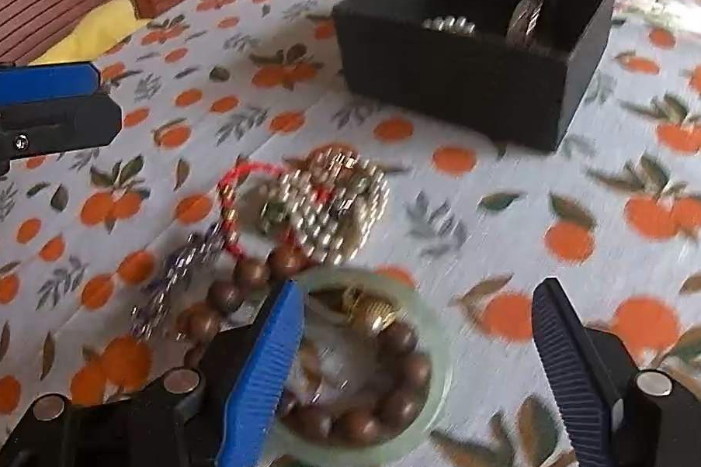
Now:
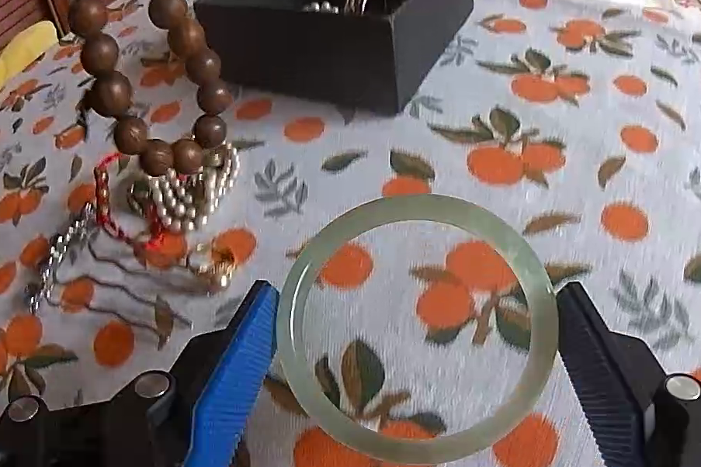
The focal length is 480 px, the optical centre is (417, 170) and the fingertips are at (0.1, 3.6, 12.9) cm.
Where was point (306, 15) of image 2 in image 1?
[463, 41]
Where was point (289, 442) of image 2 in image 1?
out of view
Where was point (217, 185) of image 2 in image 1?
[367, 216]
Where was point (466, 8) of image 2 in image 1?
[605, 42]
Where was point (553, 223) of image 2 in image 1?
out of view
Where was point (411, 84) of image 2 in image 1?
[565, 122]
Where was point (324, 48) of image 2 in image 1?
[485, 78]
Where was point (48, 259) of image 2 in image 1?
[160, 281]
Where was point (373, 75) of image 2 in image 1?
[534, 112]
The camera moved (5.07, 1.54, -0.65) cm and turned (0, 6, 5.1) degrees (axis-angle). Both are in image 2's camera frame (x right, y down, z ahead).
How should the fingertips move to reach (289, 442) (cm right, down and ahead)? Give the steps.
Match in image 1: out of view, so can't triangulate
Depth ≈ 13.1 cm
Right of the camera ≈ -4.1 cm
Down from the camera ≈ 8.7 cm
From the fingertips = (right, down, depth) - fingertips = (-4.1, 8.7, 13.1) - (0.1, 3.6, 12.9) = (-4.2, 5.1, 0.2) cm
Between the fingers? no
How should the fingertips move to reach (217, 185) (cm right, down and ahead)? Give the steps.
Match in image 1: (367, 216)
Lens distortion: too large to triangulate
Depth ≈ 20.7 cm
Right of the camera ≈ -9.2 cm
Down from the camera ≈ 0.7 cm
From the fingertips = (right, down, depth) - fingertips = (-9.2, 0.7, 20.7) - (0.1, 3.6, 12.9) = (-9.3, -2.9, 7.8) cm
Between the fingers? no
